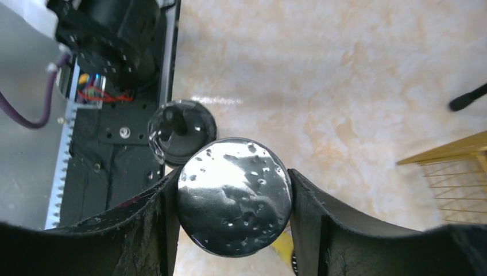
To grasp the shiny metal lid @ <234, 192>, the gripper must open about 0.055 m.
